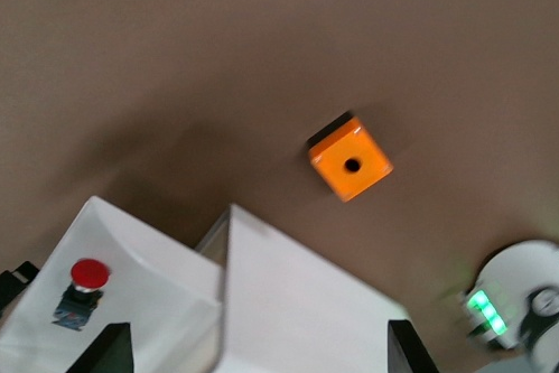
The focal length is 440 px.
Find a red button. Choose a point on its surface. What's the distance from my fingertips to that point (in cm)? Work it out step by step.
Where the fingertips would meet: at (260, 328), depth ≈ 16.4 cm
Red button: at (89, 272), depth ≈ 46.6 cm
Ahead = object depth - fingertip depth = 46.6 - 16.4 = 30.2 cm
Right of the fingertips ≈ -20.6 cm
Down from the fingertips ≈ 5.0 cm
Distance = sqrt(ahead^2 + right^2 + down^2) = sqrt(30.2^2 + (-20.6)^2 + 5.0^2) = 36.9 cm
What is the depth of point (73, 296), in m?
0.481
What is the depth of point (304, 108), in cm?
57.6
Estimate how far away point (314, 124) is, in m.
0.588
